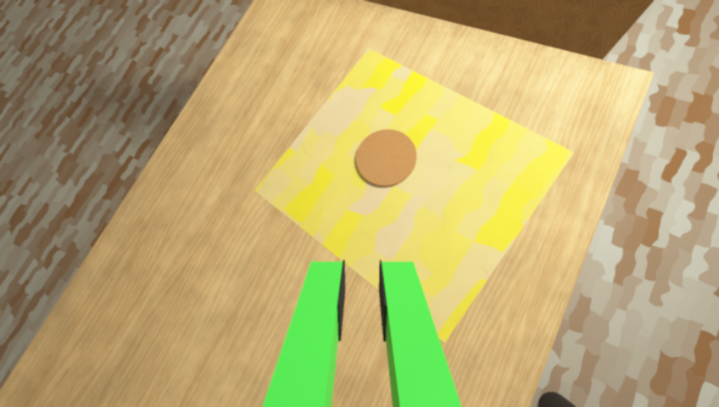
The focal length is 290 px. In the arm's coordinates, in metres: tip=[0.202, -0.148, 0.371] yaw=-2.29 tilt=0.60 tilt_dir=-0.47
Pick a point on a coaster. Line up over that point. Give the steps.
Coaster: pixel (386, 157)
Spot straight below the gripper: (396, 277)
Error right in the picture ≈ -0.009 m
Error up in the picture ≈ 0.168 m
Picture right, in the arm's axes = (cos(yaw), sin(yaw)) = (cos(-2.29), sin(-2.29)) = (-0.659, -0.752)
Picture up, in the arm's axes = (-sin(yaw), cos(yaw)) = (0.752, -0.659)
Move = error right × picture right + error up × picture up = -0.009 × (-0.659, -0.752) + 0.168 × (0.752, -0.659) = (0.132, -0.104) m
New position = tip + move = (0.202, -0.148) + (0.132, -0.104) = (0.334, -0.252) m
Length of the move = √(0.132² + (-0.104)²) = 0.168 m
Lined up to begin with (within 0.02 m)? 0.168 ≥ 0.02, so no
